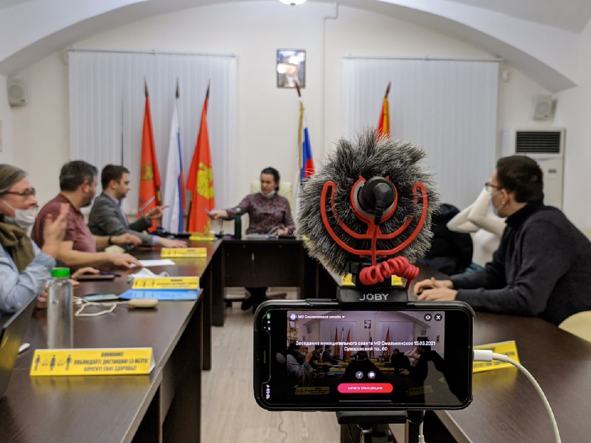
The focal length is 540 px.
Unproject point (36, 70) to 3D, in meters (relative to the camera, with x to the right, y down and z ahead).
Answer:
(-2.71, -1.58, 5.75)

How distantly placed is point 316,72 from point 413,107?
1116 mm

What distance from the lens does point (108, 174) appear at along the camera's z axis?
12.9ft

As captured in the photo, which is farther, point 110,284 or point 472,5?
point 472,5

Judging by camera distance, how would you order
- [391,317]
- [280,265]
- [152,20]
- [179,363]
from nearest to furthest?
1. [391,317]
2. [179,363]
3. [280,265]
4. [152,20]

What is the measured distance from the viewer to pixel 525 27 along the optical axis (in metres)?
5.47

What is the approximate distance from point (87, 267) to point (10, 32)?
12.5 feet

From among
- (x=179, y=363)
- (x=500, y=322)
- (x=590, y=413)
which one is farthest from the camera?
(x=179, y=363)

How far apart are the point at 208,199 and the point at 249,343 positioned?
214 centimetres

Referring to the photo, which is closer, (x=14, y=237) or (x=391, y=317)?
(x=391, y=317)

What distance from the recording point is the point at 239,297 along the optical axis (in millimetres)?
5524

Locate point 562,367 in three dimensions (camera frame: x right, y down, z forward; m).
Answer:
(0.64, 0.35, 1.29)

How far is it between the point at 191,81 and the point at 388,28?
2208 mm

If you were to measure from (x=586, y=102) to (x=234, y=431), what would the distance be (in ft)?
15.8

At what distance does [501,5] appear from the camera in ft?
17.4

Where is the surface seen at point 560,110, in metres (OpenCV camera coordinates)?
(2.91, -1.22, 5.88)

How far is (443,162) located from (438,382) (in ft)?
18.1

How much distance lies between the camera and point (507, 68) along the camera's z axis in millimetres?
5950

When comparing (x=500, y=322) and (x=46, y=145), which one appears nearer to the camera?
(x=500, y=322)

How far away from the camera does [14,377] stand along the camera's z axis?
3.86 ft

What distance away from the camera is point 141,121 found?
573 cm

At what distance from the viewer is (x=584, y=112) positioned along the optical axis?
5.43m

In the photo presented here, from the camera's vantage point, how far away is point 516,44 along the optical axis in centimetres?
544
